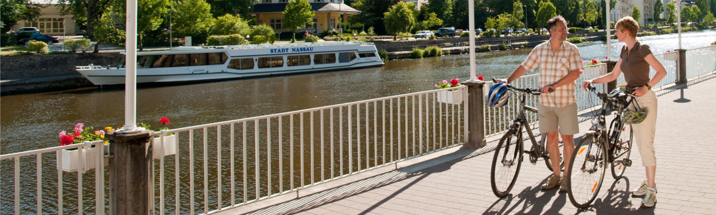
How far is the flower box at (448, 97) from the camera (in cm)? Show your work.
Endpoints: (437, 98), (462, 97)
Physical size ≈ 33.5 cm
Size in pixels = √((462 - 437)² + (98 - 97)²) = 25 px
Focal length ≈ 700 px
Depth = focal length · physical size / size in pixels = 700 · 33.5 / 25 = 938.0 cm
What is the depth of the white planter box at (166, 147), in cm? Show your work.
Endpoints: (159, 137), (159, 158)
Physical size ≈ 17.8 cm
Size in pixels = 158 - 137 = 21 px
Depth = focal length · physical size / size in pixels = 700 · 17.8 / 21 = 593.3 cm
